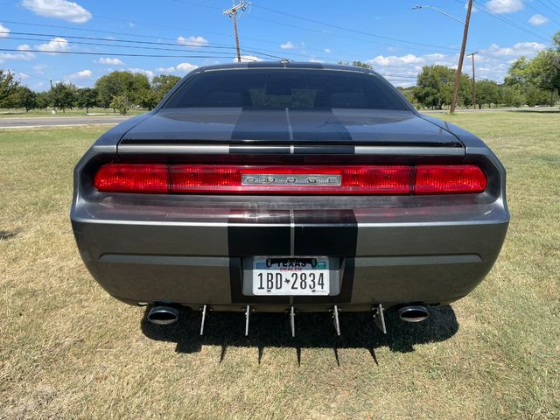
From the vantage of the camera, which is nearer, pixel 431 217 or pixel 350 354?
pixel 431 217

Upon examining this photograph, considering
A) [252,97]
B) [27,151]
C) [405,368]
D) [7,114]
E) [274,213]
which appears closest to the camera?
[274,213]

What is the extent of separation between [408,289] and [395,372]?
0.56 metres

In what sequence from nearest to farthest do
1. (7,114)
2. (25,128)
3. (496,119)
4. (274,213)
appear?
(274,213), (25,128), (496,119), (7,114)

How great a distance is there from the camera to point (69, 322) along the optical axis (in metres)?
2.48

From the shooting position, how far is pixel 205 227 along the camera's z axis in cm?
162

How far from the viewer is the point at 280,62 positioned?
3.11 meters

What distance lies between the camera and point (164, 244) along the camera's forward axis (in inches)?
65.3

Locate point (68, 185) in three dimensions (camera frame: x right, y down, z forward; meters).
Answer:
(-3.25, -0.37, 6.23)

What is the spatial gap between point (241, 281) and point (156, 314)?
470mm

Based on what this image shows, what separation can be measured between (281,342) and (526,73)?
59.9 metres

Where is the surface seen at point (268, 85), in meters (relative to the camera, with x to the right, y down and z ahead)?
(-0.08, -0.84, 2.73)

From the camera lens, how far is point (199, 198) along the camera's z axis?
1.73 m

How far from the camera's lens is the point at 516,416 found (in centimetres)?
177

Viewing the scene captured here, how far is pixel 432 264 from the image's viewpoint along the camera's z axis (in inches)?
67.9

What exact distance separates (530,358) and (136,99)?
6496 cm

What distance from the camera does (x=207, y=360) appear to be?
7.10ft

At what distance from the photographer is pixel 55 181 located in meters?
6.57

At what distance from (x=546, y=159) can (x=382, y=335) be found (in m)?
8.22

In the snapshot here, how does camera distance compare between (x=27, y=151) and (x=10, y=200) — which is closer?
(x=10, y=200)

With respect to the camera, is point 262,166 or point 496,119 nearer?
point 262,166

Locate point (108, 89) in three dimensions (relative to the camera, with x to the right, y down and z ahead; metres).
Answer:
(-31.05, -21.84, 73.56)

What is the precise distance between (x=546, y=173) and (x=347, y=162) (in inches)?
271
